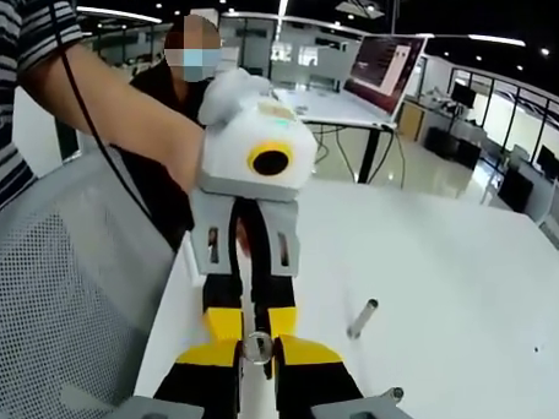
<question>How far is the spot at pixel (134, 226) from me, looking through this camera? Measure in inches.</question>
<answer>10.5 in.</answer>
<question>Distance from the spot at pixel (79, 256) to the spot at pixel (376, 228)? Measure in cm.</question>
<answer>45.5 cm.</answer>
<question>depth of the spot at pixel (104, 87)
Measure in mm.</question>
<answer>197 mm.</answer>
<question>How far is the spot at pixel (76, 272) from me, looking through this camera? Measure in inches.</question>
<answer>7.1 in.</answer>
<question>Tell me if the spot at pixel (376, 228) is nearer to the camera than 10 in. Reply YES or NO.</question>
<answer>NO.</answer>
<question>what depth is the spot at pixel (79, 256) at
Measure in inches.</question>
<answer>7.3 in.</answer>
